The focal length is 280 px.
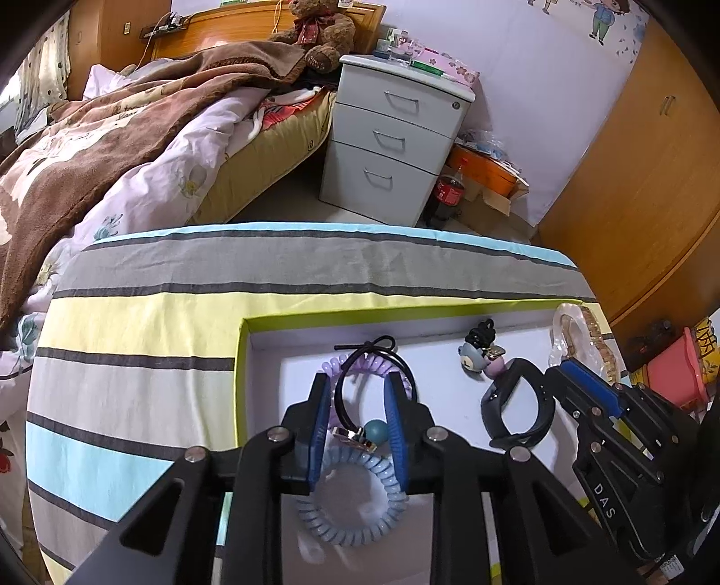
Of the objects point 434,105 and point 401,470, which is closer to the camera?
point 401,470

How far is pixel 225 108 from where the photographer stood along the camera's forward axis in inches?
16.43

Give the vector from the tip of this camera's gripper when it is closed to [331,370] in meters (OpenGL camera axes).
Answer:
(-0.013, 0.003, -0.013)

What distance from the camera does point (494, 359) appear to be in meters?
0.158

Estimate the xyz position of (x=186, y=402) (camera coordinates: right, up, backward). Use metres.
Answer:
(-0.090, -0.050, -0.122)

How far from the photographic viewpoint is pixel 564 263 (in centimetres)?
28.4

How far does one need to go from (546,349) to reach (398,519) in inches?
7.07

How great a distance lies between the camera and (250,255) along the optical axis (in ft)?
0.597

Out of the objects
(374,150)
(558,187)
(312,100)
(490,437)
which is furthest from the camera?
(558,187)

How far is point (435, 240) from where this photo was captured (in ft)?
0.756

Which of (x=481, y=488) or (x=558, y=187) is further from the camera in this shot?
(x=558, y=187)

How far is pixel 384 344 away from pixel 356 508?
0.306ft

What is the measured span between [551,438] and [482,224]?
43.94 inches

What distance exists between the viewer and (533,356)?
187mm

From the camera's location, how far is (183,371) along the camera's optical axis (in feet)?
0.428

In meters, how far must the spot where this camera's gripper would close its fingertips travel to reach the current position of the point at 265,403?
0.048

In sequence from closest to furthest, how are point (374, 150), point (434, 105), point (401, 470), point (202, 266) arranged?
1. point (401, 470)
2. point (202, 266)
3. point (434, 105)
4. point (374, 150)

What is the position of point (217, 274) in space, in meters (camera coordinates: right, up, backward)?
(-0.093, 0.024, -0.168)

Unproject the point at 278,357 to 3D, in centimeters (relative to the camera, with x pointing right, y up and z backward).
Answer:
(-4.2, -2.6, -14.6)

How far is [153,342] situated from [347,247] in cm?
15.0

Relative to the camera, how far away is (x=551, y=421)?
0.461 ft

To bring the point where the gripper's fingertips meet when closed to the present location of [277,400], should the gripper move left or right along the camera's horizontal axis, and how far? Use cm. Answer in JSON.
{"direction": "left", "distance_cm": 4.0}

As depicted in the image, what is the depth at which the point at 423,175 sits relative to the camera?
811mm

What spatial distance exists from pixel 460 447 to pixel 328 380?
63 mm

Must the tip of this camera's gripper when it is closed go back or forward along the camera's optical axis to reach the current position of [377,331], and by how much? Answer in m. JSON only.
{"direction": "forward", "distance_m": 0.024}

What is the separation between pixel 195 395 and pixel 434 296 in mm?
170

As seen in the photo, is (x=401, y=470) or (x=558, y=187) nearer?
(x=401, y=470)
